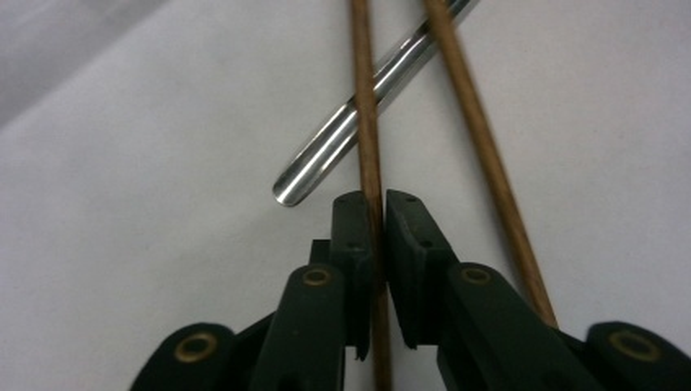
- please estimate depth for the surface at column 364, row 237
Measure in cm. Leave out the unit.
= 7.7
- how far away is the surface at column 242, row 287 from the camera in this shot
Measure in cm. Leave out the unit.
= 10.8
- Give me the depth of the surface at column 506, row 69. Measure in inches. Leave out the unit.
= 4.9
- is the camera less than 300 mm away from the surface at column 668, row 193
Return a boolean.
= true
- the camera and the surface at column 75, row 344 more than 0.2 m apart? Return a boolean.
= false
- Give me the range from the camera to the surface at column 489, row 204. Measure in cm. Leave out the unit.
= 11.6
